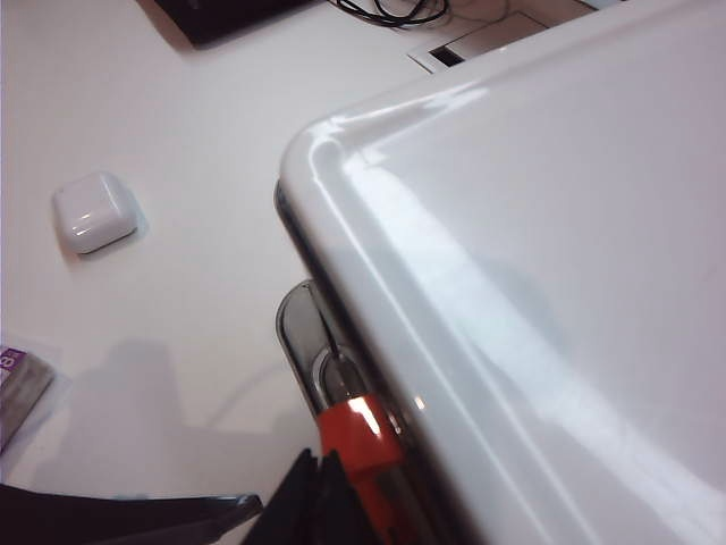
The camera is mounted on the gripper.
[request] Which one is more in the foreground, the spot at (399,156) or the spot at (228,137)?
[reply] the spot at (399,156)
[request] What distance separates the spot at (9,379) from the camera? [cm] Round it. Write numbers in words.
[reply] twenty-four centimetres
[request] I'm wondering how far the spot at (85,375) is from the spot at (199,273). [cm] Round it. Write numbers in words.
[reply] eight centimetres
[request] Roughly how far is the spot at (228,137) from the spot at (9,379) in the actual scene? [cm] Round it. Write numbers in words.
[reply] twenty-one centimetres
